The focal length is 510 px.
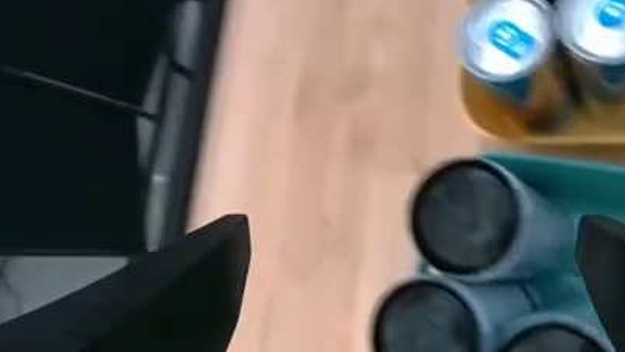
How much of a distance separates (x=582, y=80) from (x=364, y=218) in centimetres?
21.8

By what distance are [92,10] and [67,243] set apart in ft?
2.231

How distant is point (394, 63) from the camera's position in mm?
439

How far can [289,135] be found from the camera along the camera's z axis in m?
0.491

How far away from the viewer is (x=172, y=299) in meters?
0.079

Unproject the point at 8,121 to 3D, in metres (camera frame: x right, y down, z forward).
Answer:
(-0.808, -0.150, 1.456)

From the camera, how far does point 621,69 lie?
0.222 metres

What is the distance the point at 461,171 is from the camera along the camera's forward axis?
22.9cm

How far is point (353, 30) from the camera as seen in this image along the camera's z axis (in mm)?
468

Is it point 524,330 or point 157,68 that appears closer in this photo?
point 524,330

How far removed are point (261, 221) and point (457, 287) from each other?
0.955 feet

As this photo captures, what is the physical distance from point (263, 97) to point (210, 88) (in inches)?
2.94

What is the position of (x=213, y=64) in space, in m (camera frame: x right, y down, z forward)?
(-0.106, -0.121, 0.561)

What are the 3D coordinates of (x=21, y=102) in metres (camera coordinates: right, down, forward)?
(-0.790, -0.204, 1.478)

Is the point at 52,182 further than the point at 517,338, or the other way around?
the point at 52,182

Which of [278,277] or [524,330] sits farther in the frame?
[278,277]

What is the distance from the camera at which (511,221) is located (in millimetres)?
215

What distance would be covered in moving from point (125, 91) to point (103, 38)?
0.214 m

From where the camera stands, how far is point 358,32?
466mm

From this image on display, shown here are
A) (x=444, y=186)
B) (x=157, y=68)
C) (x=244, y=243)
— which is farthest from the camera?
(x=157, y=68)

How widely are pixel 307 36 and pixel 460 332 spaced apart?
35.5 centimetres

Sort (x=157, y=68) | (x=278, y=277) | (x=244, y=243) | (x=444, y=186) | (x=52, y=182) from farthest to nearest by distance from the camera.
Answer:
(x=157, y=68) > (x=52, y=182) > (x=278, y=277) > (x=444, y=186) > (x=244, y=243)

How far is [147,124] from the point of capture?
192.9cm
